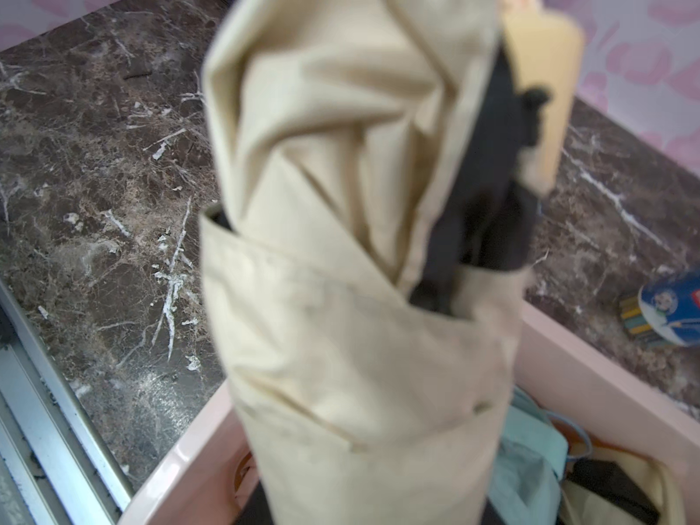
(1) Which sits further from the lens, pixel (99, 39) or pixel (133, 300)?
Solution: Pixel (99, 39).
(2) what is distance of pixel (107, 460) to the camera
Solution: Approx. 25.2 centimetres.
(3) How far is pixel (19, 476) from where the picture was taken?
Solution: Approx. 24.4 centimetres.
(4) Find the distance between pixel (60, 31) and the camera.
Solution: Approx. 42.9 centimetres.
